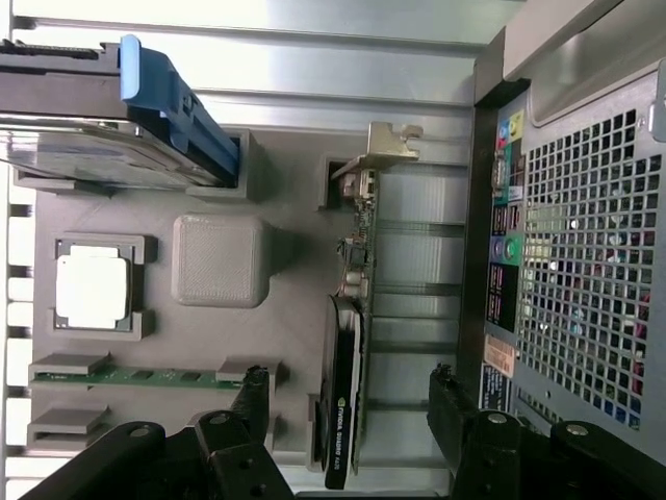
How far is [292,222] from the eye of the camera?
264mm

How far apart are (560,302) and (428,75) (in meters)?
0.169

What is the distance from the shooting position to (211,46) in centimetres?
26.5

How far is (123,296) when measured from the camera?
0.247 meters

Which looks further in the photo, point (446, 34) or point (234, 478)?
point (446, 34)

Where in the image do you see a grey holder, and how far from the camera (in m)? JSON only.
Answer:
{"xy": [297, 301], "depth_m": 0.266}

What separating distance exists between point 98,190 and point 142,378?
116 millimetres

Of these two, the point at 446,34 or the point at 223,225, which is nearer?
the point at 223,225

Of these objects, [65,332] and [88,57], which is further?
[65,332]

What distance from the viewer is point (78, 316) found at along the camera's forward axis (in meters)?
0.247

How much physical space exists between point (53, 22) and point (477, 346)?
1.127 ft

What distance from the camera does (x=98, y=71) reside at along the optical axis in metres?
0.112

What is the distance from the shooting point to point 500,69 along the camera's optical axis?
22.0cm

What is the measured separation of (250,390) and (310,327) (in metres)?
0.141

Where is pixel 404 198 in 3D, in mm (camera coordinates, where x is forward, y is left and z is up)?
(272, -48, 37)

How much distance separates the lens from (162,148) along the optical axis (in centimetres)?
13.9

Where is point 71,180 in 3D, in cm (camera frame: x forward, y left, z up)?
(21.9, 14.1, 4.0)

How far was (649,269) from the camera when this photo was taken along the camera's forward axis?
5.24 inches
